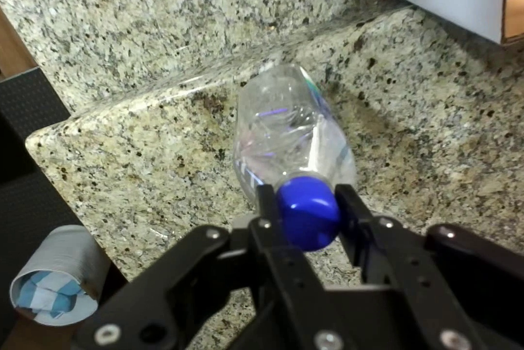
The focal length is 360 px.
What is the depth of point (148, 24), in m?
0.46
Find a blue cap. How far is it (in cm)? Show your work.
Position in the image: (306, 198)
Edges: (302, 176), (316, 249)
Apparent span = sqrt((316 - 302)^2 + (249 - 176)^2) = 74 px
True span ≈ 3.7 cm
Depth = focal length * true span / apparent span = 360 * 3.7 / 74 = 18.0 cm
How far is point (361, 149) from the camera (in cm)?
41.6
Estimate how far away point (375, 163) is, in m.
0.43
